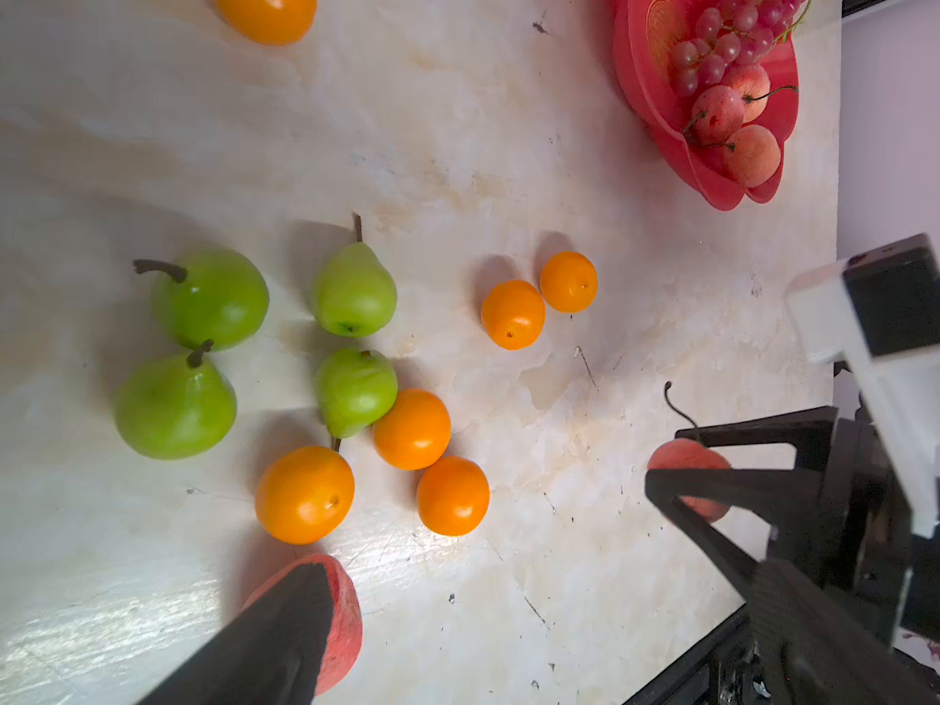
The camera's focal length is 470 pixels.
Suppose the gripper extends 0.03 m forward. Do the fingertips end up short of the point level with the green pear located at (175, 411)? Write 1 for yes and 0 for no. 1
Left or right: which lateral move takes the gripper away from the green pear? right
